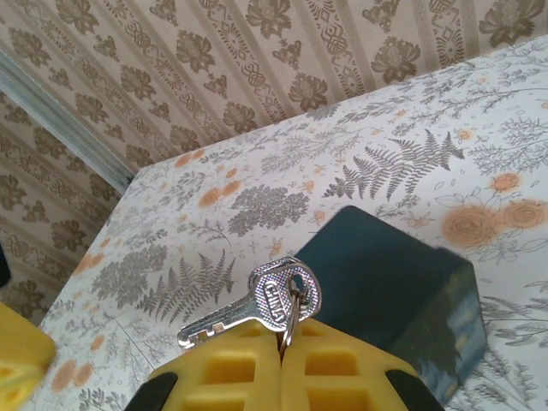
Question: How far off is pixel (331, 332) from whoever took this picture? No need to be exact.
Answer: approx. 8 centimetres

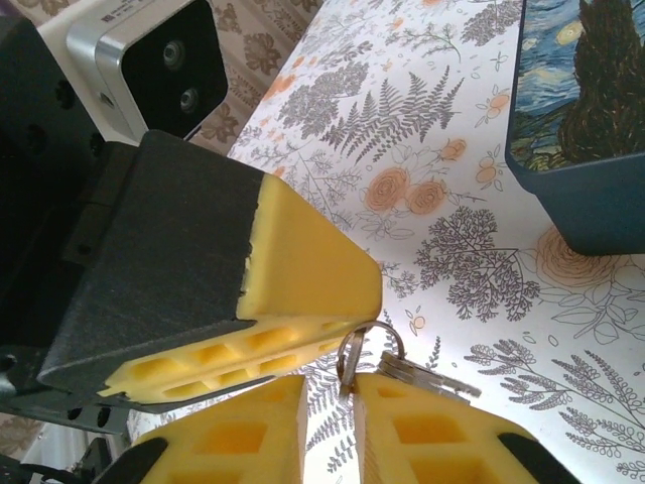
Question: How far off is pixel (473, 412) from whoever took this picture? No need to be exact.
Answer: approx. 7 centimetres

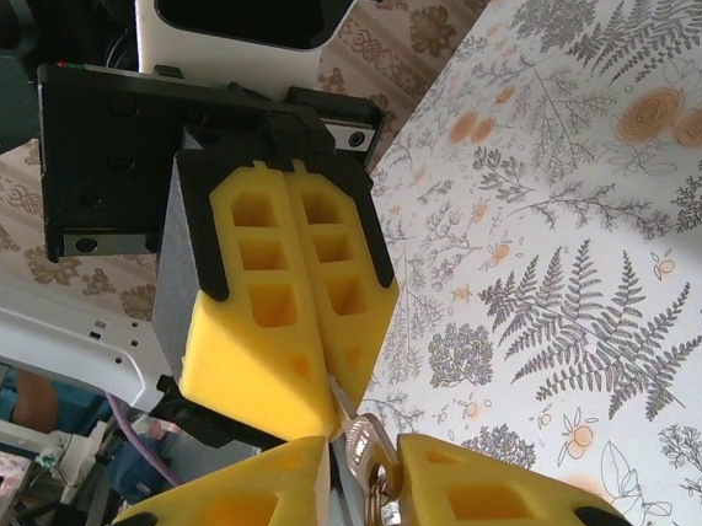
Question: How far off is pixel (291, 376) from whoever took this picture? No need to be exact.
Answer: approx. 10 centimetres

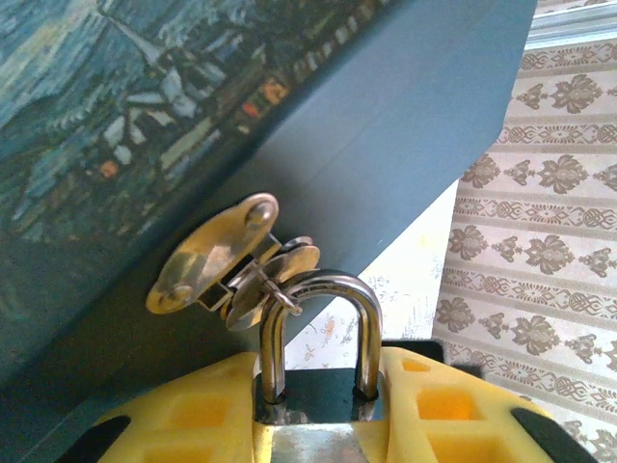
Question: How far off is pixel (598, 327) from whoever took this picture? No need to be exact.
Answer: approx. 60 centimetres

